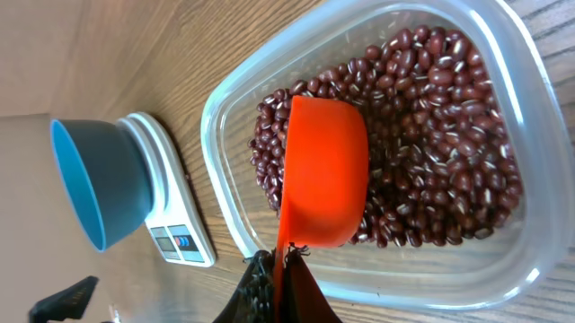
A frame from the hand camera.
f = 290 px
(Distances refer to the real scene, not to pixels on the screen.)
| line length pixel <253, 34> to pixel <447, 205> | 18.5 centimeters |
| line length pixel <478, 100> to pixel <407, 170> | 3.9 centimeters |
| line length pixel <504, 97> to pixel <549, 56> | 4.0 centimeters |
